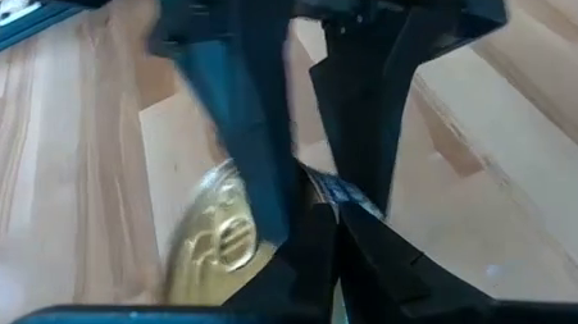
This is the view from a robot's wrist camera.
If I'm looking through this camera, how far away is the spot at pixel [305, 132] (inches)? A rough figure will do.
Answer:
Approximately 10in.
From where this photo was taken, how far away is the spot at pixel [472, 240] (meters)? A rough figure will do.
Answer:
Approximately 0.19m.
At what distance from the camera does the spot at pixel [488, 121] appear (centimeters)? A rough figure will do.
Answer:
Approximately 22cm.
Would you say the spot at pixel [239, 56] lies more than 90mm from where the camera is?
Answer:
Yes.
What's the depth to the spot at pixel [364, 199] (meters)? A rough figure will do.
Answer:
Approximately 0.14m.
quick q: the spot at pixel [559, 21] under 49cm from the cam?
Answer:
Yes.
